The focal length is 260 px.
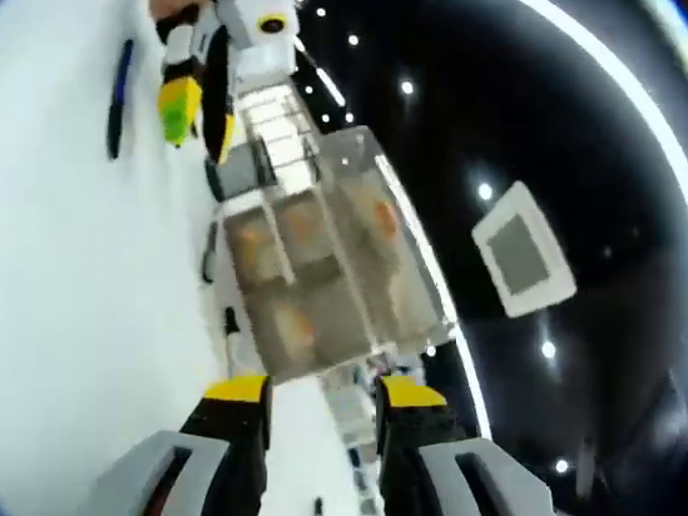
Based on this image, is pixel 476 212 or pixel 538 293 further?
pixel 476 212

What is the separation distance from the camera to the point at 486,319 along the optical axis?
2941 millimetres

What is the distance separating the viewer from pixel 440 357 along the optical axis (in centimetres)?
440.8

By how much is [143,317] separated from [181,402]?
0.178 ft

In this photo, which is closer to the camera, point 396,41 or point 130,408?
point 130,408

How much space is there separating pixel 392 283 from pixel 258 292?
0.570ft

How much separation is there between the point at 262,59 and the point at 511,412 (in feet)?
13.744

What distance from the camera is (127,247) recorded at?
0.377ft

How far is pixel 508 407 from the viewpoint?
2692 mm

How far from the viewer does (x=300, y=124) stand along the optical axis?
18.674 ft

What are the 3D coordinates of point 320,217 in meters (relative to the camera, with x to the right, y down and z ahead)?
(-0.030, -0.052, 0.338)

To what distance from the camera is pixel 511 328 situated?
2.511 meters

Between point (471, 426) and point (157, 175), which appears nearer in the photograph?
point (157, 175)

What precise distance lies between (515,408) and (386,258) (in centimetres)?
377.9

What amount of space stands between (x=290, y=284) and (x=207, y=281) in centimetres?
11.1

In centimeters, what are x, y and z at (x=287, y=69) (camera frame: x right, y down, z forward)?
(-15.3, -54.0, 60.9)

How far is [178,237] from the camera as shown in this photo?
0.194 metres

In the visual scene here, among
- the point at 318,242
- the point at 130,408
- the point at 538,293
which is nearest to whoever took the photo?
the point at 130,408

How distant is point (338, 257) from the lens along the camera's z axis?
1.083 ft

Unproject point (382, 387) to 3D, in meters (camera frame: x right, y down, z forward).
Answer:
(0.016, 0.051, 0.096)

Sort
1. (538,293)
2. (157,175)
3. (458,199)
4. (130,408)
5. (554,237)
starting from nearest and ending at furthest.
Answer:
(130,408) < (157,175) < (554,237) < (538,293) < (458,199)

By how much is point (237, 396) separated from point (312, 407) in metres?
0.595

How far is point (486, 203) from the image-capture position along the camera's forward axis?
2.389m
